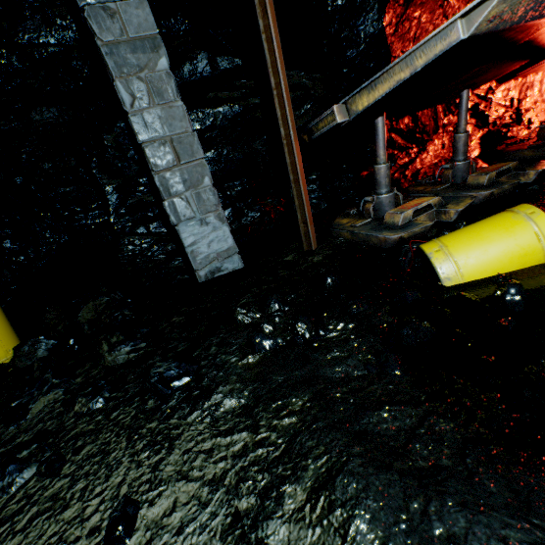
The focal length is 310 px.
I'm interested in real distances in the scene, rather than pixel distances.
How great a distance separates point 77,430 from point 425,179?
6.79m

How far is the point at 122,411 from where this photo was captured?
8.65 ft

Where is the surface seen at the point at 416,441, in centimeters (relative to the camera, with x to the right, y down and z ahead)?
(80, 94, 170)

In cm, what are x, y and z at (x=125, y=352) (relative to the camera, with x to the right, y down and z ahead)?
(-159, 87, 344)

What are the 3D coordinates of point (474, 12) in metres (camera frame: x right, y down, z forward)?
(1.58, -2.03, 2.45)

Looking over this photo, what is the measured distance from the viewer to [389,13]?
5060 millimetres

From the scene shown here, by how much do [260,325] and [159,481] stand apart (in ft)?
5.55

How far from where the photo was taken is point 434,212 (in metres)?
4.64

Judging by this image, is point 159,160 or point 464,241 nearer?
point 464,241

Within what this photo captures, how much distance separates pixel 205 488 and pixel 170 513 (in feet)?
0.67

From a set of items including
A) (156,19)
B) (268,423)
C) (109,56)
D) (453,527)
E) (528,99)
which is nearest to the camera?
(453,527)

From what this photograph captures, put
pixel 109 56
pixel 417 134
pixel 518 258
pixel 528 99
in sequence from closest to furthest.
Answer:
pixel 518 258 → pixel 109 56 → pixel 417 134 → pixel 528 99

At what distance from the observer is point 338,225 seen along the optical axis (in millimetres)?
5363

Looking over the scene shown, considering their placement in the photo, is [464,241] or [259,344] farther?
[464,241]

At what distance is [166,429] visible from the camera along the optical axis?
2286 millimetres

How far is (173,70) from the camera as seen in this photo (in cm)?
622

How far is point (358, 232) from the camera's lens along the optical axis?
471 cm

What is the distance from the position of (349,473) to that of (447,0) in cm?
766

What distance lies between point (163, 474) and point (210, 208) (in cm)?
384

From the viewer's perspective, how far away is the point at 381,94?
3.41m

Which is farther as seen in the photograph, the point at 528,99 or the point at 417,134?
the point at 528,99

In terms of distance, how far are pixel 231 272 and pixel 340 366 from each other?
3153 mm

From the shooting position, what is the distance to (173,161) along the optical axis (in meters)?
4.68
